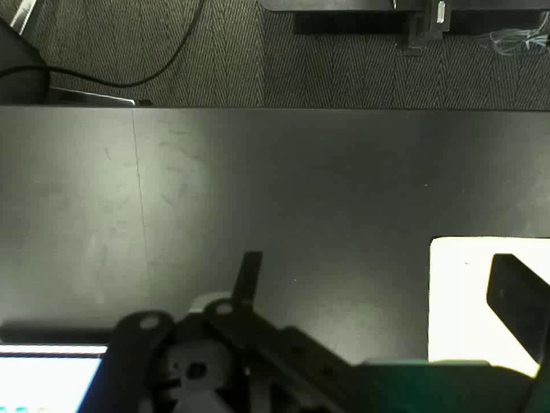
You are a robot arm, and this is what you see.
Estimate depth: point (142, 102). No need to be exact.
Approximately 133 cm.
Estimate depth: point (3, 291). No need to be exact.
Approximately 65 cm.
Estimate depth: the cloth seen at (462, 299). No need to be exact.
Approximately 54 cm.
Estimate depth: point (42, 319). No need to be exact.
Approximately 65 cm.
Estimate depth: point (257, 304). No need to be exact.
Approximately 59 cm.
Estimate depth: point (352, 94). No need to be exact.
Approximately 126 cm.
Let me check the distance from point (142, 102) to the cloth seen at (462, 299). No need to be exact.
Approximately 112 cm.
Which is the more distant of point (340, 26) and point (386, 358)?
Point (340, 26).
